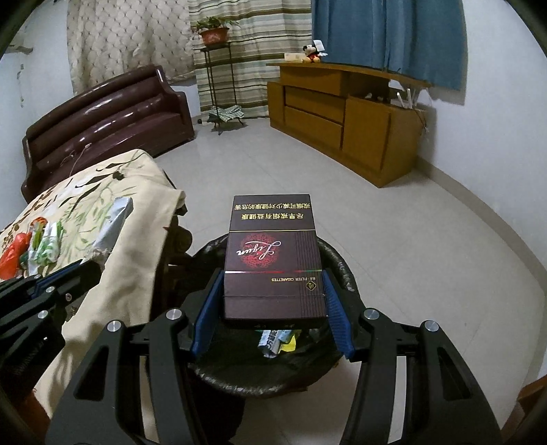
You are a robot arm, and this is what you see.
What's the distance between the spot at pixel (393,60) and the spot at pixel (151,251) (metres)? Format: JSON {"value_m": 1.779}
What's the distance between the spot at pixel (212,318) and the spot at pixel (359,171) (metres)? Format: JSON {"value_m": 1.381}
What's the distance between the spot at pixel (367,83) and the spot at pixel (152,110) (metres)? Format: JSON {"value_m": 2.083}
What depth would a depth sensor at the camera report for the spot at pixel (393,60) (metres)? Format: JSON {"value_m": 1.028}
